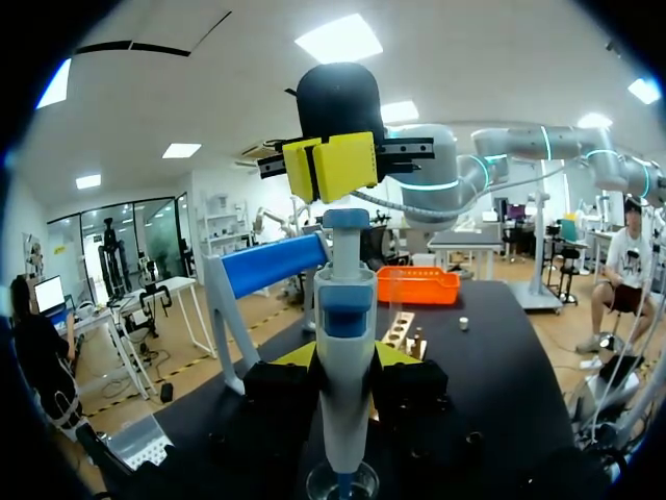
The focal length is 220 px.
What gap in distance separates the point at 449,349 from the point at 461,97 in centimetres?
322.9

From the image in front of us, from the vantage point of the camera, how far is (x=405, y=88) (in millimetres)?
2029

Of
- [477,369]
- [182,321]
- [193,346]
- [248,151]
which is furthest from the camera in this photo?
[248,151]

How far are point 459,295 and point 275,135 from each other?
147.25 inches

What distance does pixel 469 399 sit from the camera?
0.273 m

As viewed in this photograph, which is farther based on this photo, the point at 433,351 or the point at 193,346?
the point at 193,346

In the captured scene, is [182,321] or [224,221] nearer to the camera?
[182,321]

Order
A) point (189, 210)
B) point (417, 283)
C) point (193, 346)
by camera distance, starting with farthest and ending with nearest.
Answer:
point (189, 210), point (193, 346), point (417, 283)

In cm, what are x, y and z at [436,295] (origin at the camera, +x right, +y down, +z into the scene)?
(29.6, 11.1, 65.8)

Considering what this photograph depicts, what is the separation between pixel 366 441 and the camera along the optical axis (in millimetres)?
238

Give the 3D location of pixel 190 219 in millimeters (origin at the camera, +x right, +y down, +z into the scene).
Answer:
(-3440, -933, 4057)

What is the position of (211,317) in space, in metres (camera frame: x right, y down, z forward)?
(-0.214, 0.092, 0.305)

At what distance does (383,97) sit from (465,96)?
115.6 centimetres

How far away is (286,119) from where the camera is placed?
2672 millimetres

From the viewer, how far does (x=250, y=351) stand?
283 millimetres

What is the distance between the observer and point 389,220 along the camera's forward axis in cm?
520.5

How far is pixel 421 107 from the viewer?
256.0 cm

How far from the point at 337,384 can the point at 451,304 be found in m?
0.664

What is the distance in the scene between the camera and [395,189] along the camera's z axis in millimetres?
5254

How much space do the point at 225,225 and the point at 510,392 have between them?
530.3cm

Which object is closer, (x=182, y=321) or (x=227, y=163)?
(x=182, y=321)

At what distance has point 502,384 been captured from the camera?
0.904ft

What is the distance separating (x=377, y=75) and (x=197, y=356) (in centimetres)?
342.3
